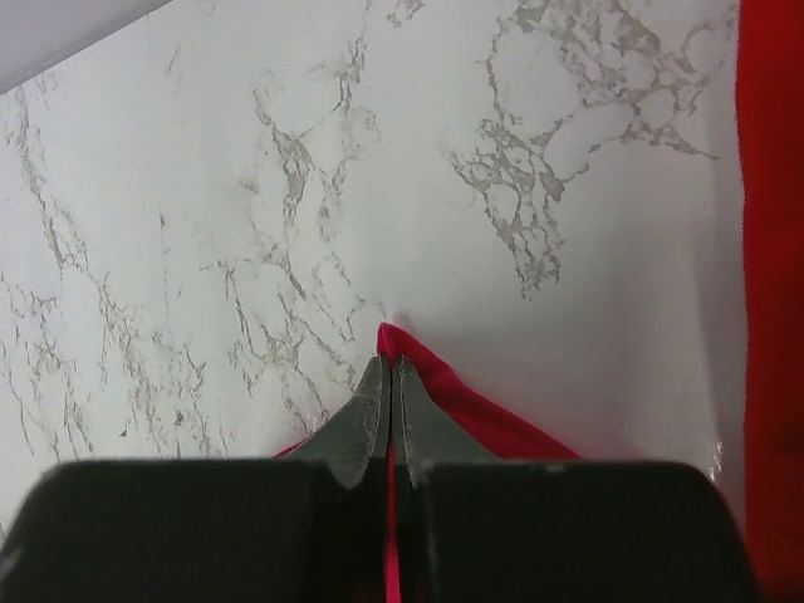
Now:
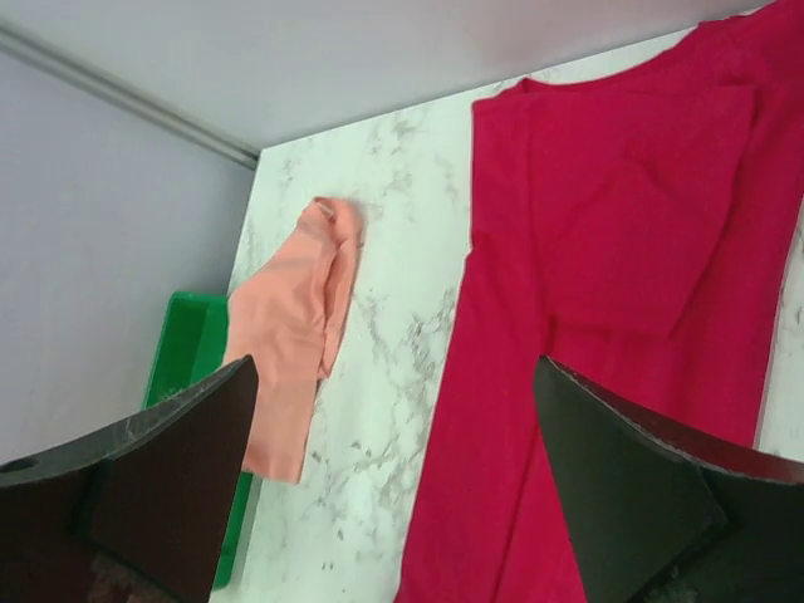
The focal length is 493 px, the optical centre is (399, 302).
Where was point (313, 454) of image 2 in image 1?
out of view
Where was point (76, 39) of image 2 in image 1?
out of view
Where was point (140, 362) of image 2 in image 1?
out of view
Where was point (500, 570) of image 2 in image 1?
out of view
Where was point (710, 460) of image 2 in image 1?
on the gripper
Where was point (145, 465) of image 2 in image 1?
on the gripper
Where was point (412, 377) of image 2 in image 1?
out of view
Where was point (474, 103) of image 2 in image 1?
out of view
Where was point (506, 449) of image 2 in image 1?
out of view
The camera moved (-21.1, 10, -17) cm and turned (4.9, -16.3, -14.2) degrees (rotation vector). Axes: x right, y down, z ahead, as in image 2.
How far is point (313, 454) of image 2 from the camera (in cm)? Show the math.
Match in image 1: out of view, so can't triangulate
Estimated depth ≈ 55.8 cm
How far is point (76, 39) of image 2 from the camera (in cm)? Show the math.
Match in image 1: out of view, so can't triangulate
Estimated depth ≈ 57.9 cm
